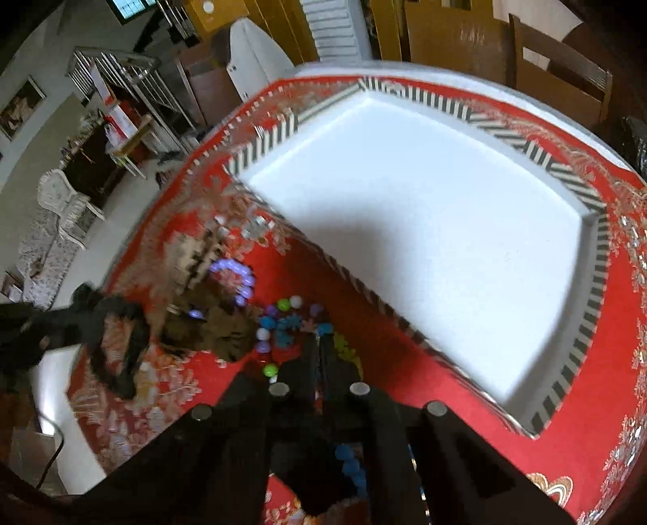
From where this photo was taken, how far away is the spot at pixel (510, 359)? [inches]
about 4.7 in

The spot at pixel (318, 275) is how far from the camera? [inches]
about 7.3 in

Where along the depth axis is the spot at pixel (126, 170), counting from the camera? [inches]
about 91.1 in

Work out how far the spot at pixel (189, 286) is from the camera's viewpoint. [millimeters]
about 182 mm

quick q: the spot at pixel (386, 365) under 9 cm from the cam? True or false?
false

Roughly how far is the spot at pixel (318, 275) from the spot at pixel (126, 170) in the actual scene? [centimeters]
about 350.5 cm

